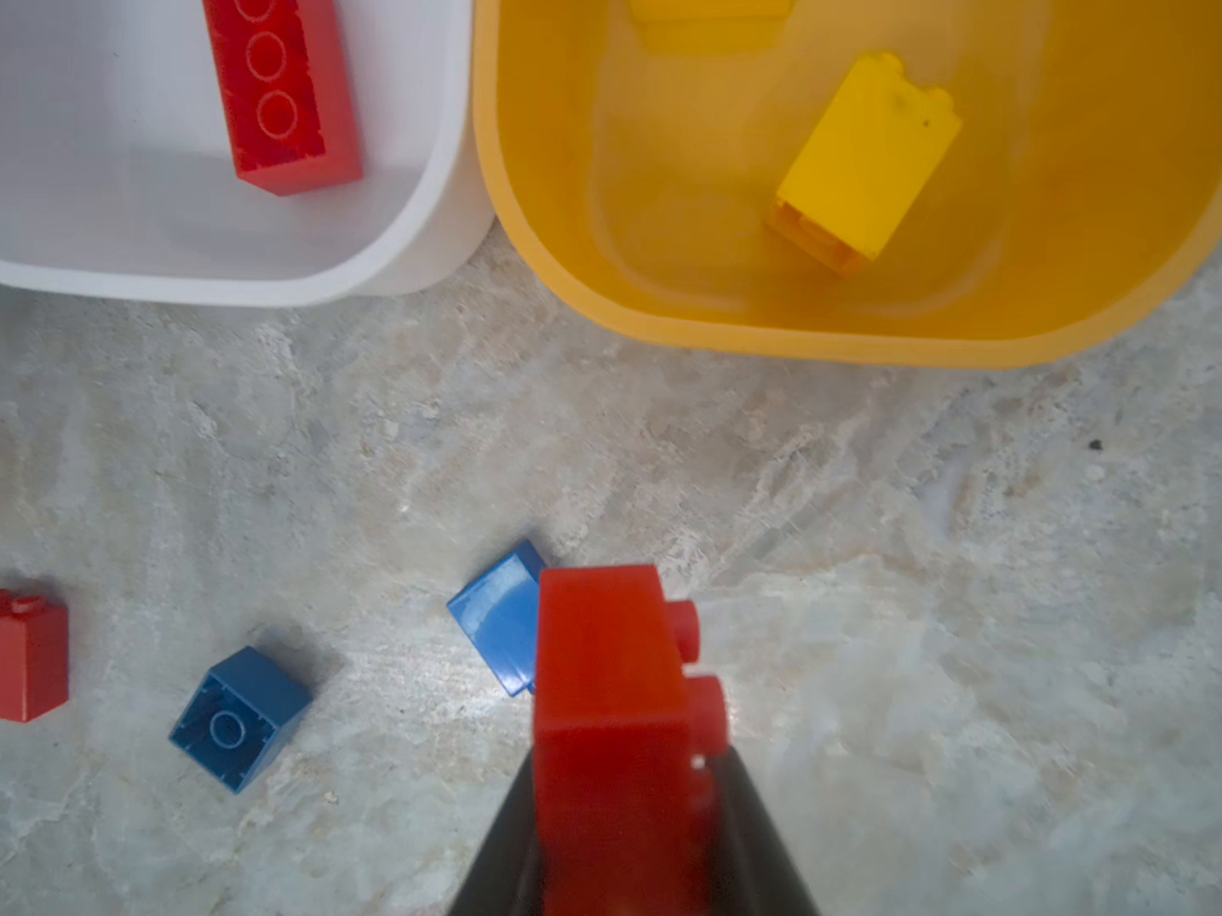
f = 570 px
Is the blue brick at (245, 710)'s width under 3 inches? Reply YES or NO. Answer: YES
